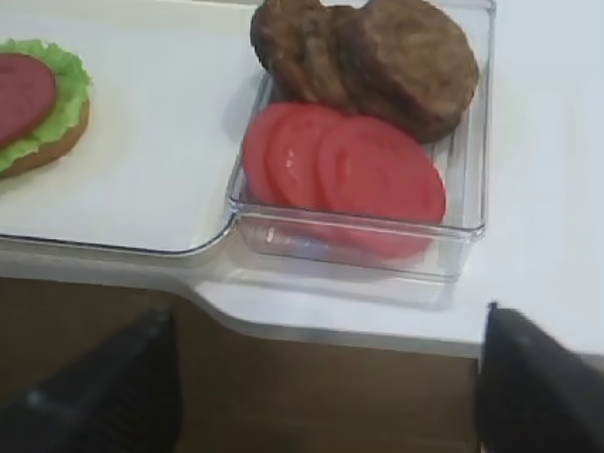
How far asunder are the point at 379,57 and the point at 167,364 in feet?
0.989

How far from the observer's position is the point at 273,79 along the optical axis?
0.399m

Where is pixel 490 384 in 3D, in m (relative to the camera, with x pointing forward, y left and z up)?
(0.113, -0.031, -0.026)

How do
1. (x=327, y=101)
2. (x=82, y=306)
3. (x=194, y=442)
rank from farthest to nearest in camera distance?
1. (x=82, y=306)
2. (x=194, y=442)
3. (x=327, y=101)

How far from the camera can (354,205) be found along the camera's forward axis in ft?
1.186

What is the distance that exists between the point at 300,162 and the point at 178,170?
0.314 ft

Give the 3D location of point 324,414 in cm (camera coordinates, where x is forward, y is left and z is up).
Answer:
(120.0, -4.0, -32.4)

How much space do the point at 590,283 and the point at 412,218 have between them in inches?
4.04

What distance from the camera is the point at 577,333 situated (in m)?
0.353

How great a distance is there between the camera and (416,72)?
400 mm

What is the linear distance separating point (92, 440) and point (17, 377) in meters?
1.280

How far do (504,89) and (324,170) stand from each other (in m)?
0.170

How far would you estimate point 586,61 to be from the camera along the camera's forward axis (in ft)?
1.555

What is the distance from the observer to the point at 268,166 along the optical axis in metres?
0.359

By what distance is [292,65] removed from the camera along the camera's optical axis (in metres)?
0.399

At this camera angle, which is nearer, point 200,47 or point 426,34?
point 426,34

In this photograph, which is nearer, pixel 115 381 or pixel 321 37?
pixel 115 381

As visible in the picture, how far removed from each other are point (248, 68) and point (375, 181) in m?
0.152

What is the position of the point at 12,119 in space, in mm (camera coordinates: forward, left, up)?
(416, 170, 63)

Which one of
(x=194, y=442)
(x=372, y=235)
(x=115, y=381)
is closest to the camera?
(x=115, y=381)

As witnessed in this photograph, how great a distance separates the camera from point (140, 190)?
0.417 meters

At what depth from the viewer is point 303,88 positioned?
0.399 metres

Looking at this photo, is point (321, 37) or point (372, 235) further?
point (321, 37)
